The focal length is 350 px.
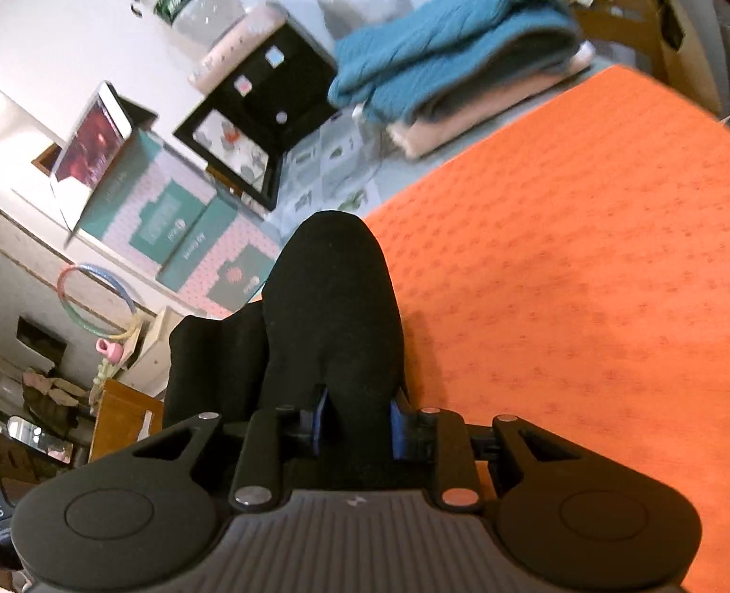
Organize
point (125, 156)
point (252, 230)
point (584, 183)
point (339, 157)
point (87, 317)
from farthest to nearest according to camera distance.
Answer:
point (87, 317) > point (339, 157) > point (252, 230) > point (125, 156) > point (584, 183)

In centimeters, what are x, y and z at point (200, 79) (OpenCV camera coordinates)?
(-39.4, -53.0, 66.4)

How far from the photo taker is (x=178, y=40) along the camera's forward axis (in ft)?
2.13

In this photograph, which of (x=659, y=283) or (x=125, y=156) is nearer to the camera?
(x=659, y=283)

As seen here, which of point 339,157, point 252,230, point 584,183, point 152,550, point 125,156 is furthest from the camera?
point 339,157

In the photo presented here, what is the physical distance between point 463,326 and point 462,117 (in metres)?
0.28

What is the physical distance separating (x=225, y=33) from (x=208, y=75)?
117 millimetres

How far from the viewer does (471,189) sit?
1.179ft

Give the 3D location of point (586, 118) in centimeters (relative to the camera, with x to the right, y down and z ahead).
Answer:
(24.8, -20.2, 29.9)

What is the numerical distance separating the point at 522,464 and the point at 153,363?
3135mm

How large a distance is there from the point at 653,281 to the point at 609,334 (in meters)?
0.06

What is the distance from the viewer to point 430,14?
1.128 feet

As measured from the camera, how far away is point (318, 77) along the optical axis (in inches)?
29.26

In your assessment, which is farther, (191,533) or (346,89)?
(346,89)

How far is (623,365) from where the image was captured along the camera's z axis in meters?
0.18

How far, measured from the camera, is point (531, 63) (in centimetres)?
31.9

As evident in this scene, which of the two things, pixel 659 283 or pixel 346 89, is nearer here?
pixel 659 283

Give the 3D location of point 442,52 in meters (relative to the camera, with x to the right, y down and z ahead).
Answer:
(0.093, -0.291, 0.338)

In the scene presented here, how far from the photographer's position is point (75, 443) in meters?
3.05

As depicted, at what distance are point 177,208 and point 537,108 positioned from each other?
494 mm

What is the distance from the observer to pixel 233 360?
0.20 meters

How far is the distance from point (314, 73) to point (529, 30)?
1.984 ft

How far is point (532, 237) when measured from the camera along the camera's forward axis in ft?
0.92
